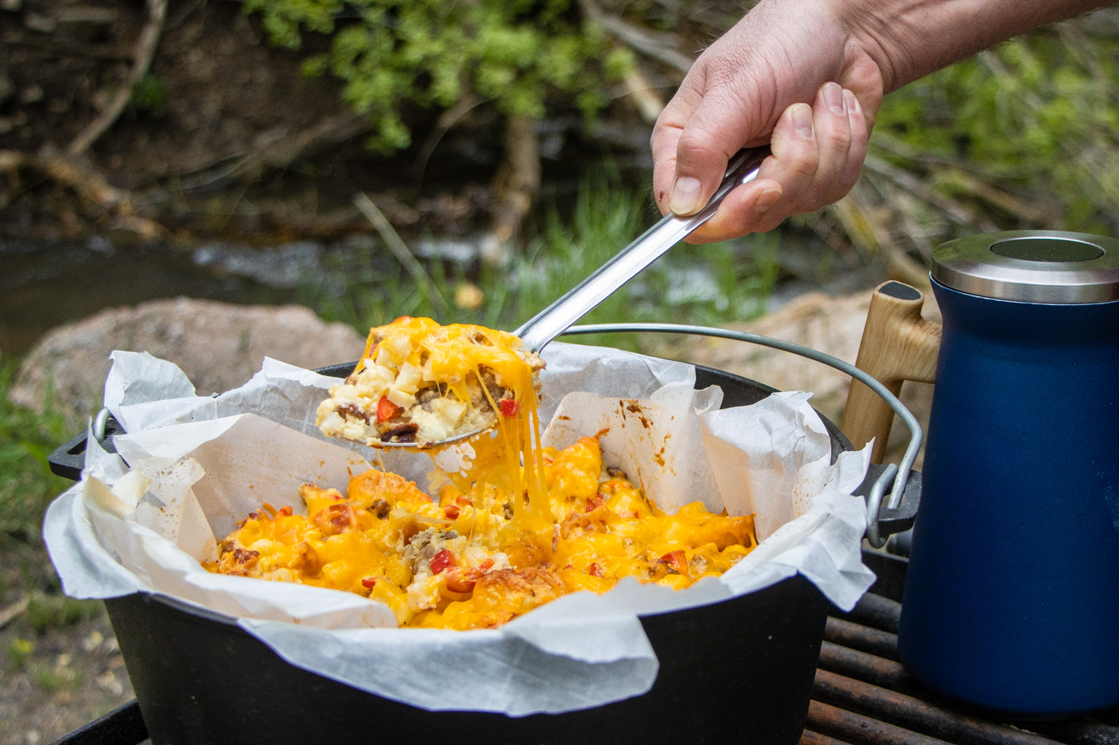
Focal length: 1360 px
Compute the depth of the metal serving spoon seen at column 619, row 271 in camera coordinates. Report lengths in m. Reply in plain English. The depth of the metal serving spoon seen at column 619, row 271 is 0.589 metres.
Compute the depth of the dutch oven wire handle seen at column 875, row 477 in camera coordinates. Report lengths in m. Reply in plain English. The depth of the dutch oven wire handle seen at column 875, row 477 is 0.547 metres.
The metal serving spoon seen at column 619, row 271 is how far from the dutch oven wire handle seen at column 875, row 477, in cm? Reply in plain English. A string stretched from the dutch oven wire handle seen at column 875, row 477 to the metal serving spoon seen at column 619, row 271 would measure 14.0 centimetres.
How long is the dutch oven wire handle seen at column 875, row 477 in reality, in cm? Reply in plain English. The true length of the dutch oven wire handle seen at column 875, row 477, not its pixel size, is 33.6 centimetres.
